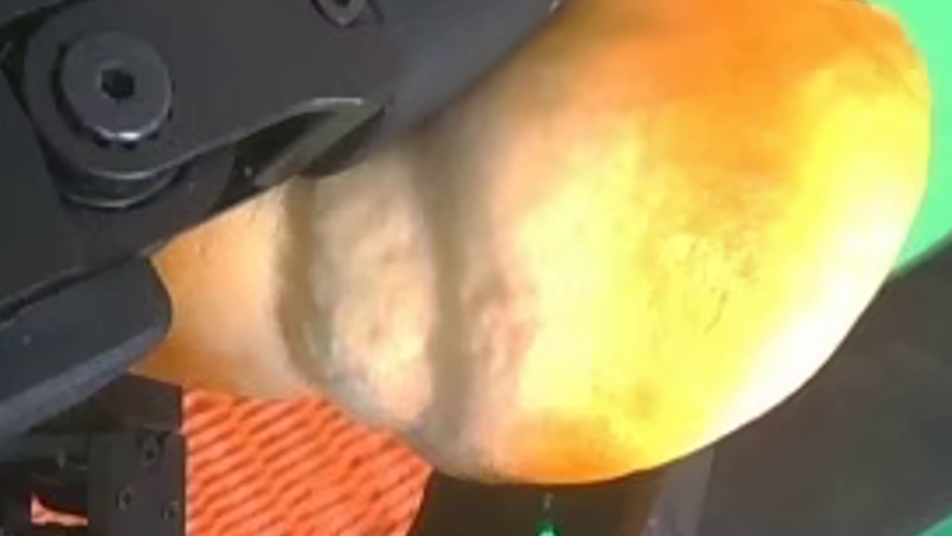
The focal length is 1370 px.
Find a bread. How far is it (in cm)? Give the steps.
Position in the image: (600, 268)
Opposite edges: (348, 411), (901, 29)
Apparent size = √((901 − 348)² + (411 − 29)²) = 672 px
Real size ≈ 5.6 cm
Depth = focal length × real size / apparent size = 1370 × 5.6 / 672 = 11.4 cm
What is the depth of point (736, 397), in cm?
11.2
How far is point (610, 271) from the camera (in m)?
0.105
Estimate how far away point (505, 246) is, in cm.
10.6
